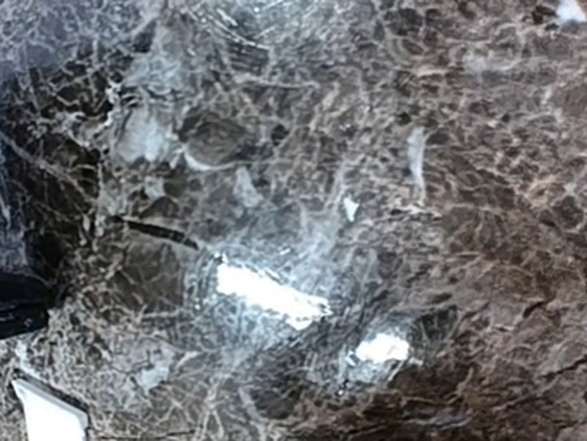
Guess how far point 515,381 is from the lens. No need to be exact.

9 centimetres

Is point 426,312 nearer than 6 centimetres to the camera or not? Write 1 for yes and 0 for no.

0

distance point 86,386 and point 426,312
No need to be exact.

9 centimetres

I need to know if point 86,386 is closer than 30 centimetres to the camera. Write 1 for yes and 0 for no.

1

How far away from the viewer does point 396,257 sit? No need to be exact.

9 centimetres

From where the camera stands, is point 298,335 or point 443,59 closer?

Point 443,59

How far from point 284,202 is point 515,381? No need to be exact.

5 centimetres

